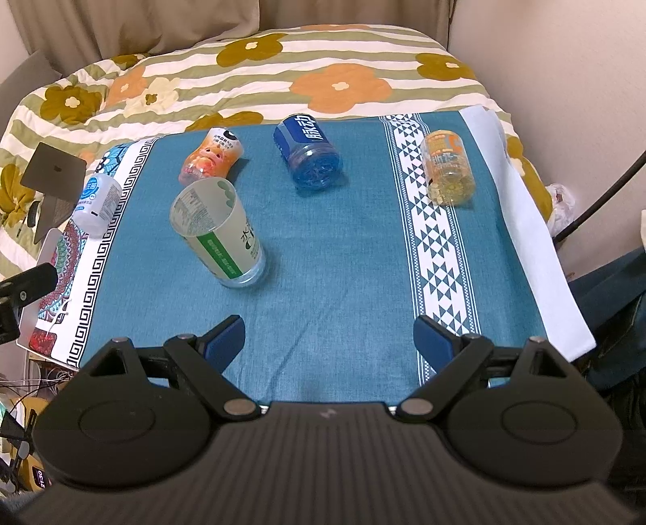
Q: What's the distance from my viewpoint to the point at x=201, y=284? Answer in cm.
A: It's roughly 31.3 cm from the lens.
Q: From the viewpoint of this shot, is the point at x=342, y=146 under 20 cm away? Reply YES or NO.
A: NO
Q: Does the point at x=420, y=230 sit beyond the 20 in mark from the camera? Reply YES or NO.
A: NO
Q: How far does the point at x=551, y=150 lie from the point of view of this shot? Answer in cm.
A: About 67.8 cm.
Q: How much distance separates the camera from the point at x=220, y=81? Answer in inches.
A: 33.6 in, roughly.
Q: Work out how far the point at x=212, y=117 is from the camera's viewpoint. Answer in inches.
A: Close to 29.9 in.
